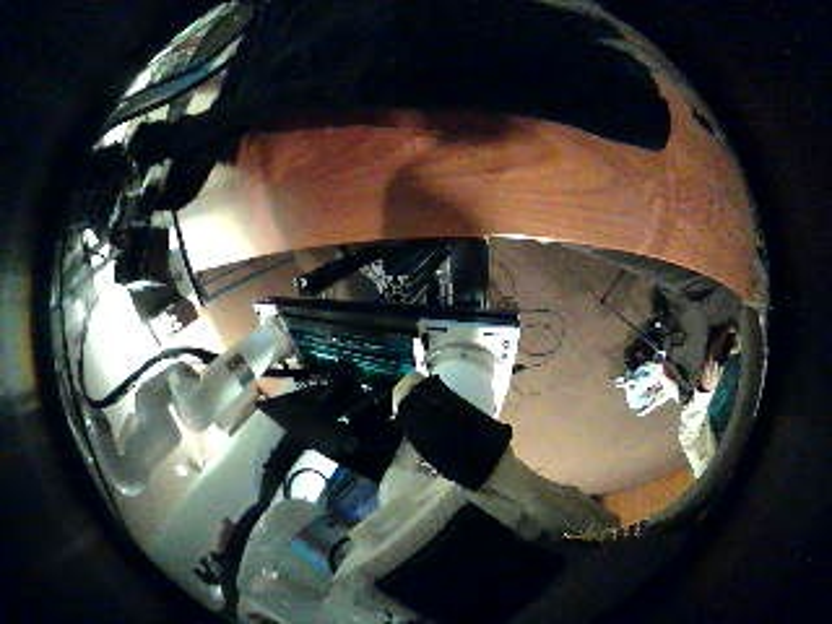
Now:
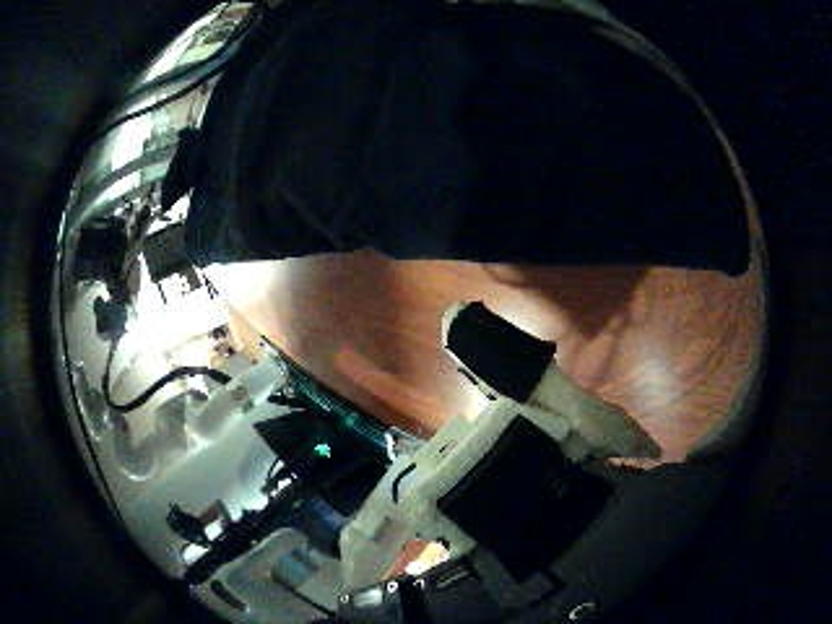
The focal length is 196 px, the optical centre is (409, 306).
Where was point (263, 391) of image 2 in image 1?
[264, 355]
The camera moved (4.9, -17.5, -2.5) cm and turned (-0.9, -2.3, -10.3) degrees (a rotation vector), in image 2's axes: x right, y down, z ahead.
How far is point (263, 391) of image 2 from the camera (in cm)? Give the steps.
In image 1: (264, 355)
Lens distortion: too large to triangulate
Depth by eye ≈ 41.5 cm
